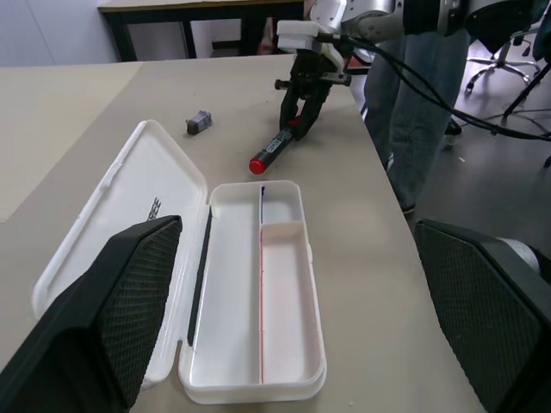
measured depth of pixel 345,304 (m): 0.244
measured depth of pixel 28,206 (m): 0.354
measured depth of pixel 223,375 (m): 0.207
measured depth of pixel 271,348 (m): 0.219
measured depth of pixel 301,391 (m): 0.188
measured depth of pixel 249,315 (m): 0.236
